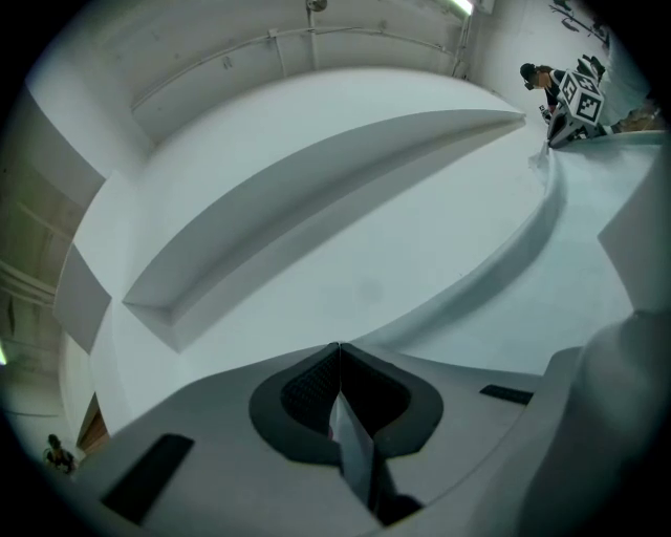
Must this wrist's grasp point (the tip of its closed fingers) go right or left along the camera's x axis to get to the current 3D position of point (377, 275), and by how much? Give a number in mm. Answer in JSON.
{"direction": "right", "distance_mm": 86}

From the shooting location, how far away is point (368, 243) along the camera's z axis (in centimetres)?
37.7

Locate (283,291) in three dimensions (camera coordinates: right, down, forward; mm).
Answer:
(-120, 54, 349)

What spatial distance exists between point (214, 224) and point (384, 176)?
0.499 m

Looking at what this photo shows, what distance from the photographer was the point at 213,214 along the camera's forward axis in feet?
0.918

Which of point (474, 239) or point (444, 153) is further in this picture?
point (444, 153)

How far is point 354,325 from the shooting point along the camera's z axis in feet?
1.034

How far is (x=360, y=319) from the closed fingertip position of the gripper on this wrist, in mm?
220

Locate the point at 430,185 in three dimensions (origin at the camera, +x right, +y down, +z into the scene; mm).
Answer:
(309, -271, 440)

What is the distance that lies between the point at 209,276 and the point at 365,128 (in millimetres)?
586

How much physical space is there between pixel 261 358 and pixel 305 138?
0.517 metres

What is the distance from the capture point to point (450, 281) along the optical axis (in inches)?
13.05

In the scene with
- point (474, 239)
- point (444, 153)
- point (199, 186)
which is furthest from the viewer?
point (444, 153)

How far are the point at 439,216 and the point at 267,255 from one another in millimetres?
485

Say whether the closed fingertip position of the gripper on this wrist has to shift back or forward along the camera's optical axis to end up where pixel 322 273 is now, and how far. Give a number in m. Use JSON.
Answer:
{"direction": "forward", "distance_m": 0.249}

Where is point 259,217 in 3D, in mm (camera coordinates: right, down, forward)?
(-198, -129, 375)

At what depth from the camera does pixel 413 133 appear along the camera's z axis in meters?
0.442

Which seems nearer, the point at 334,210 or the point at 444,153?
the point at 334,210

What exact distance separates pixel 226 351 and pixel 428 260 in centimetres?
53.1

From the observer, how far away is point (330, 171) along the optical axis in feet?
1.314

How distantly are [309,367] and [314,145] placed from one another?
1.337 ft

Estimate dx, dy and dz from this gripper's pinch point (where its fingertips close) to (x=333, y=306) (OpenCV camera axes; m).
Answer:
(-0.013, 0.031, 0.221)

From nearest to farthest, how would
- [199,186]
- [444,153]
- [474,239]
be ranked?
[199,186]
[474,239]
[444,153]

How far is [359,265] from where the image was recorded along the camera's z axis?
36.0cm

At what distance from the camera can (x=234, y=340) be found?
0.313 meters

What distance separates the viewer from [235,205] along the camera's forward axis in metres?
0.302

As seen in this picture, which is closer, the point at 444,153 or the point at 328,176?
the point at 328,176
